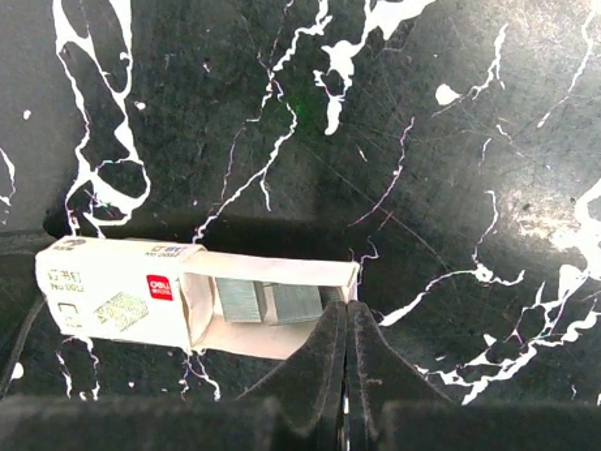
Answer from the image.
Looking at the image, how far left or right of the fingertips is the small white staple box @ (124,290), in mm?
left: 69 mm
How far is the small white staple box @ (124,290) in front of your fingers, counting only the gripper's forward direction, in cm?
1.0 cm
